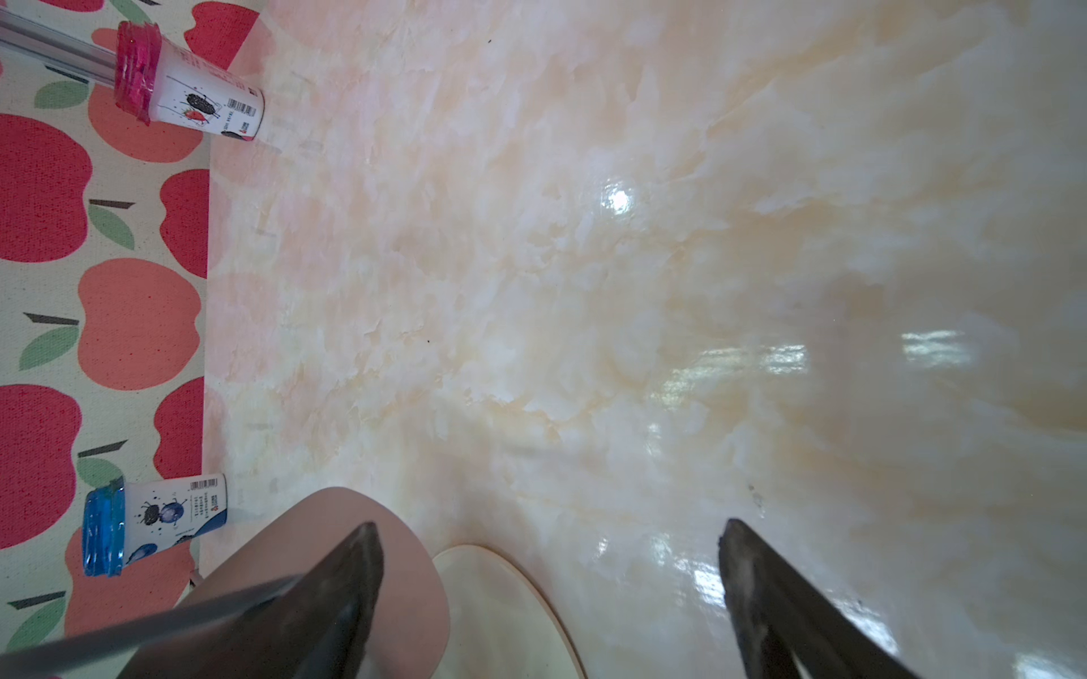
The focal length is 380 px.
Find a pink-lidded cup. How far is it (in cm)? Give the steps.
Location: (167, 86)
Endpoints: (161, 121), (201, 58)
Size in pixels = √((201 - 161)² + (121 - 58)²) = 75 px
Actual size ≈ 7.9 cm
Depth = focal length · actual size / size in pixels = 380 · 7.9 / 75 = 40.0 cm
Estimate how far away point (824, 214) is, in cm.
12.3
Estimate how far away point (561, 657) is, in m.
0.17
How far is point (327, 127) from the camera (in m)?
0.35
